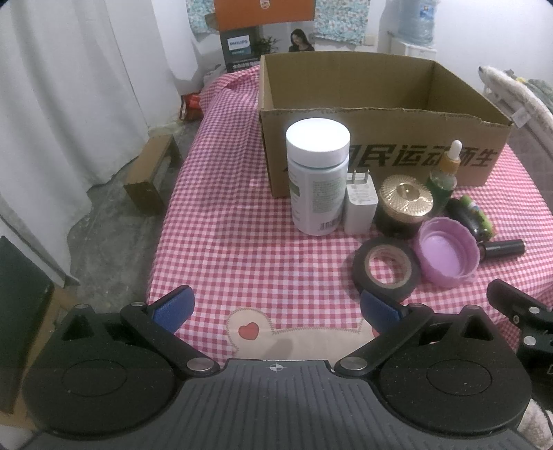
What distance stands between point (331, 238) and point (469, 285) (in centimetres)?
15.3

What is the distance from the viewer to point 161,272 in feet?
0.820

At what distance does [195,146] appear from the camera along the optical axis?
37.5 cm

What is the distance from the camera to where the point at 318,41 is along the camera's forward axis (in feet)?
4.729

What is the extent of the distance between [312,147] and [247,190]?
14.2 centimetres

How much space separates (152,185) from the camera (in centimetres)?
81.5

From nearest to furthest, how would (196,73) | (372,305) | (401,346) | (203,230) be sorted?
(401,346) → (372,305) → (203,230) → (196,73)

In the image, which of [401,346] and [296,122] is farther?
[296,122]

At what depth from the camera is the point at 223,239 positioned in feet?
0.883

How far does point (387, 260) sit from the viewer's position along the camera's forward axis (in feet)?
0.746

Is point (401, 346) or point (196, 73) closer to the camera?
point (401, 346)

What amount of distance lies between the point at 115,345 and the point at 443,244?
28.2 centimetres

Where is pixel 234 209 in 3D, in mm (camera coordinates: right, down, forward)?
(-49, -22, 290)

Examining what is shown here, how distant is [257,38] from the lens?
93.0cm

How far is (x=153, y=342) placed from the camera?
0.225 ft

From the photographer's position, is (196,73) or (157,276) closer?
(157,276)

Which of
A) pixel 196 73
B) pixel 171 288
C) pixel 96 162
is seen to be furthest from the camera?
pixel 196 73

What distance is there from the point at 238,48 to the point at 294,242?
43.03 inches

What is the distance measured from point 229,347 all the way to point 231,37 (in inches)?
46.65

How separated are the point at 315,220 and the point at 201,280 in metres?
0.123

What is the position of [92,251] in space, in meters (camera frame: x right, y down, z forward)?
(-0.760, 0.092, 0.868)

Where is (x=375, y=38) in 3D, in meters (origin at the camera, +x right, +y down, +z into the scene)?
(0.694, -1.348, 1.386)

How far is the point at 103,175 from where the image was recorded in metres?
1.069
